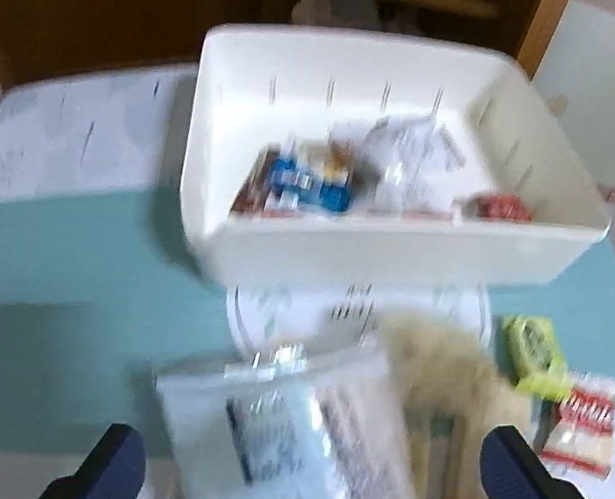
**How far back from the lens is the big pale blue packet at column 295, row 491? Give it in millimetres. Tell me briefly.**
Somewhere near 199 mm.

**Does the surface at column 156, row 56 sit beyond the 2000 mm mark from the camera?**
no

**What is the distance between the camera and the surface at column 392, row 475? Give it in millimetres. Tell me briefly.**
215 mm, roughly.

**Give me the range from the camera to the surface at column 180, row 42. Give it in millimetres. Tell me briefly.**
1271 mm from the camera.

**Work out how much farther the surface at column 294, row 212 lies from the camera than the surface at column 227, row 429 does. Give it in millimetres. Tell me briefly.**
By about 155 mm.

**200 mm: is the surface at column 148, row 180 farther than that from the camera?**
yes

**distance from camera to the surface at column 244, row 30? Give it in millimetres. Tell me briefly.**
Approximately 410 mm.

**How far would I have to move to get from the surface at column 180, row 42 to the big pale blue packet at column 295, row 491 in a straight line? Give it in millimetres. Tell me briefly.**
About 1351 mm apart.

